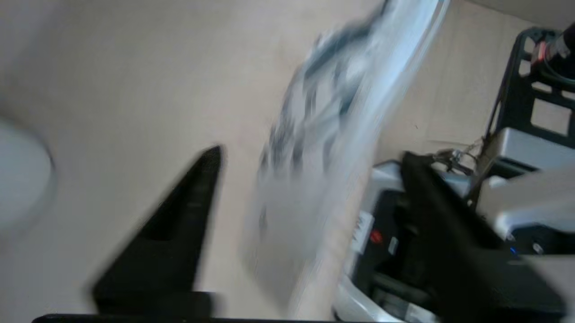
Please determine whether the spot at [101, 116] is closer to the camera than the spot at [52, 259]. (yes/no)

No.

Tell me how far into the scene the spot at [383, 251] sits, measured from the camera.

Approximately 76.6 cm.

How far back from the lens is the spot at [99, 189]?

Approximately 26.0 cm.

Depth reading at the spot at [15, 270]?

Approximately 23.5 cm.

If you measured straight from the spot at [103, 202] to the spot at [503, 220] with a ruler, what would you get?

Approximately 47.0 cm.

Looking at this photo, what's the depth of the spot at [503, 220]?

Approximately 38.4 cm.

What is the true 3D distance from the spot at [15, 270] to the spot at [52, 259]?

Approximately 2.8 cm.

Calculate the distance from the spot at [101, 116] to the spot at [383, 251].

Approximately 70.6 cm.

